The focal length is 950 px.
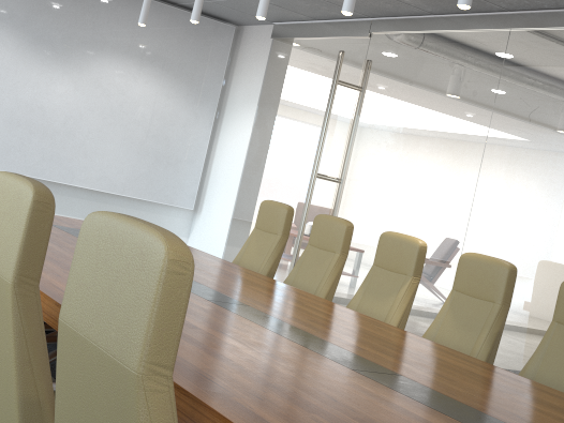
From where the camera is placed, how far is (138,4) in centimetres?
1157

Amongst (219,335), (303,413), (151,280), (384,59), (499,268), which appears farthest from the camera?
(384,59)

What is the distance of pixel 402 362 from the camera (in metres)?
4.30

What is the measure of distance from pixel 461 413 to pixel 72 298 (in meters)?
1.85

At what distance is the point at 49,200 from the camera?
242 cm

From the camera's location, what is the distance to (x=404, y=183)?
9240 mm

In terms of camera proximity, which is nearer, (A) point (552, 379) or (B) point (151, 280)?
(B) point (151, 280)

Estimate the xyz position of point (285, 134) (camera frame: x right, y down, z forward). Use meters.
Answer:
(0.04, -0.91, 11.11)

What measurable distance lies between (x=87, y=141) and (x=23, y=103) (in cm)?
93

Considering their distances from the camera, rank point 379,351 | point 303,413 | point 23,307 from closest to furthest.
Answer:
point 23,307 → point 303,413 → point 379,351

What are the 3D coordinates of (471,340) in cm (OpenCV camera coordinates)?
(111, 75, 570)

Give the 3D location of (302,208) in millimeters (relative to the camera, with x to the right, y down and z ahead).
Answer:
(230, -39, 10567)

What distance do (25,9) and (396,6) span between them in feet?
14.5

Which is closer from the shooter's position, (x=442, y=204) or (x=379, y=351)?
(x=379, y=351)

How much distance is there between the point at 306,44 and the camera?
1109 cm

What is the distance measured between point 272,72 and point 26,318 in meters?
9.41

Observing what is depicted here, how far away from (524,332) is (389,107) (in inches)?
113

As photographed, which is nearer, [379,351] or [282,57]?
[379,351]

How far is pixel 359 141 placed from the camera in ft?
32.6

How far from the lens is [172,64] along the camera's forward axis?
39.1 feet

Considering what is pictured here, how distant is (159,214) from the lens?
1238 centimetres

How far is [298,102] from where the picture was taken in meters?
11.0

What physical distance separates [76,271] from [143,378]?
400 mm
